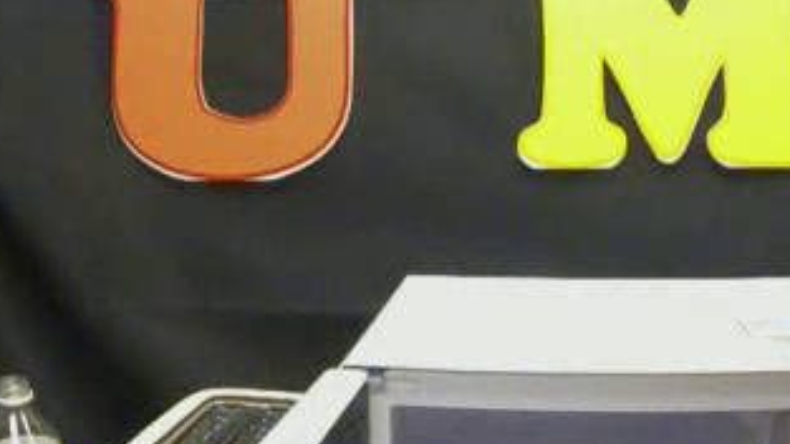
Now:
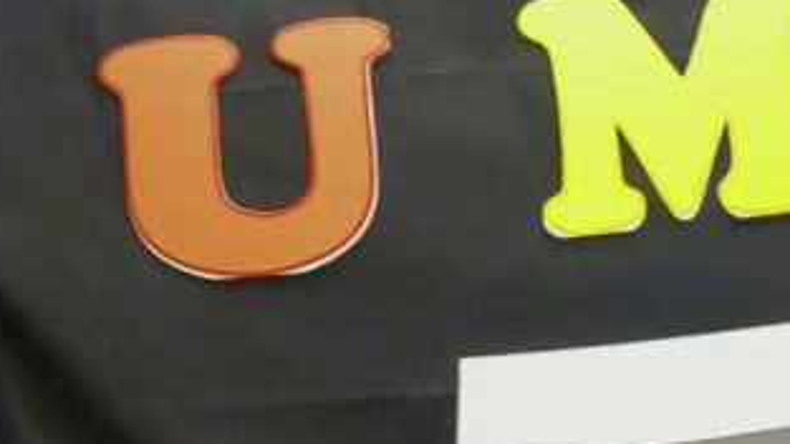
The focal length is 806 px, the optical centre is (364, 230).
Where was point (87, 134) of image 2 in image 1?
[81, 35]
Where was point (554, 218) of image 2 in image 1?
[528, 147]
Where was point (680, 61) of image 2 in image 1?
[677, 0]
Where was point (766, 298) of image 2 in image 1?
[746, 256]
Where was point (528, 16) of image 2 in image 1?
out of view
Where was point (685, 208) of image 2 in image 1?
[668, 150]
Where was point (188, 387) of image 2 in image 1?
[151, 287]
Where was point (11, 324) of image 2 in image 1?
out of view
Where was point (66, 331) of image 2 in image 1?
[43, 226]
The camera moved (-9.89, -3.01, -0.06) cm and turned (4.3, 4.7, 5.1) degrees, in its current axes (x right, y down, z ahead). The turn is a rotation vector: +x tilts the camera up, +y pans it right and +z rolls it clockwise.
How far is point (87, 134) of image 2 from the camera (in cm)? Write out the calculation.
Match in image 1: (81, 35)
Lens distortion: too large to triangulate
Estimated depth ≈ 78.8 cm
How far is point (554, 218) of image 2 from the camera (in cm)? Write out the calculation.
Match in image 1: (528, 147)
Lens distortion: too large to triangulate
Estimated depth ≈ 79.6 cm
